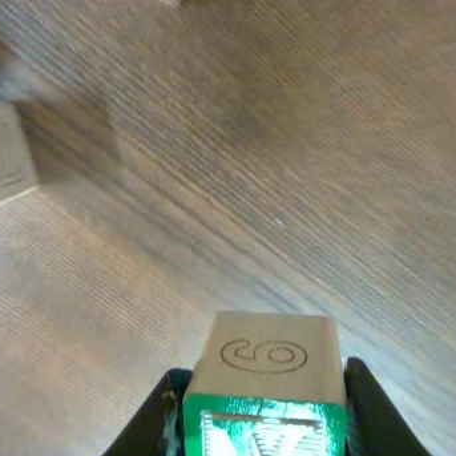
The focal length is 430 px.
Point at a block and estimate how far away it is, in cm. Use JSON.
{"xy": [265, 396], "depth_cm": 8.3}
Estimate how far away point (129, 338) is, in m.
0.17
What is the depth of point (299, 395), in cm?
8.3
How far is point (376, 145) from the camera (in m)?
0.15
